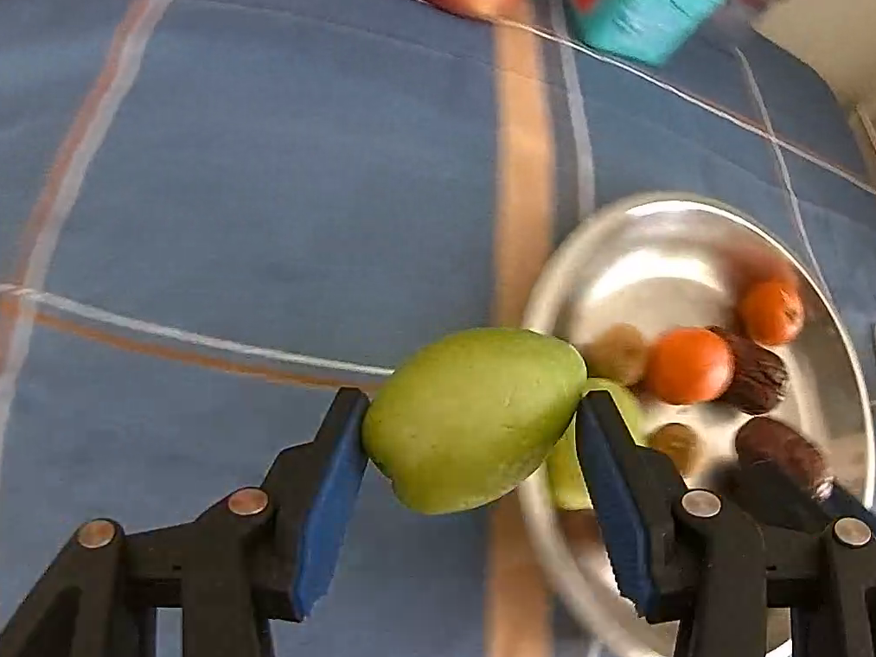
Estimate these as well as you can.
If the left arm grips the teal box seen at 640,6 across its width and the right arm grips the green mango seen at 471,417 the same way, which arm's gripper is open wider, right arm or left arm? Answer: Left arm.
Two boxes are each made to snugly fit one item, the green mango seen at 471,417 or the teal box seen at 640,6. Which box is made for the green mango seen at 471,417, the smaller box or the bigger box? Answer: The smaller box.
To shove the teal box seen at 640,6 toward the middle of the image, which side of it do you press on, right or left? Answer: Right.
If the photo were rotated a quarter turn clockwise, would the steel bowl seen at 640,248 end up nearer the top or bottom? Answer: Bottom.
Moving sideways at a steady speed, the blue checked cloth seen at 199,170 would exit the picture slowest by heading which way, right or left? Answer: Right.
